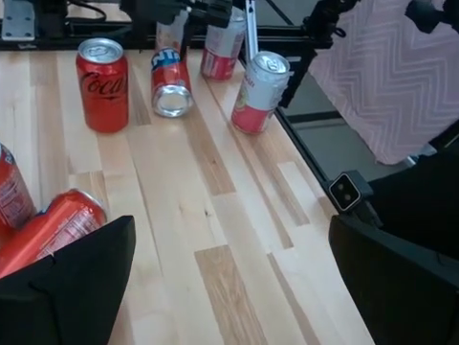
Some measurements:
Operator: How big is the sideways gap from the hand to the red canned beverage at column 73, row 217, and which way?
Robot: 0.142 m left.
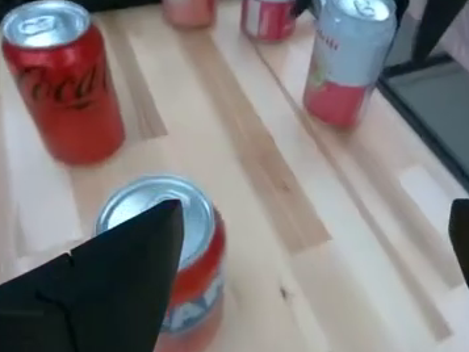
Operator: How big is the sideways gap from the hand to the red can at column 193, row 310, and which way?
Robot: 0.054 m left.
